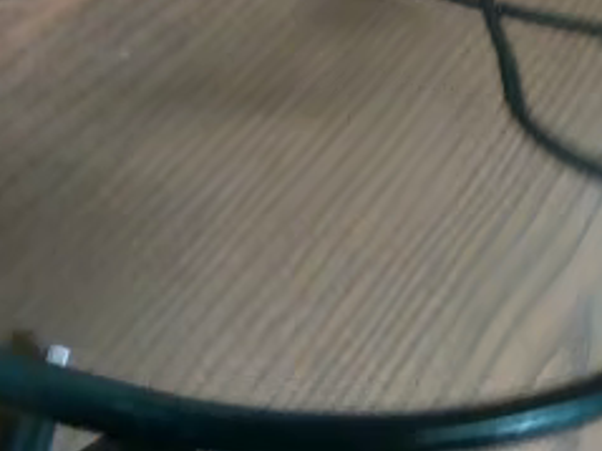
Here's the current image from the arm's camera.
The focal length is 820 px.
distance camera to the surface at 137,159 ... 230 mm
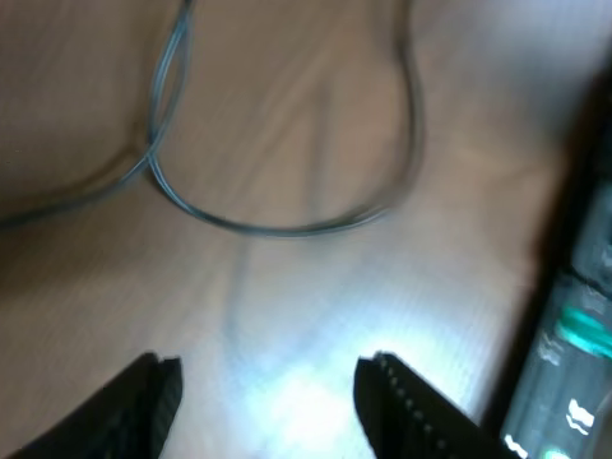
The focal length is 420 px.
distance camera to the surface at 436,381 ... 281 mm
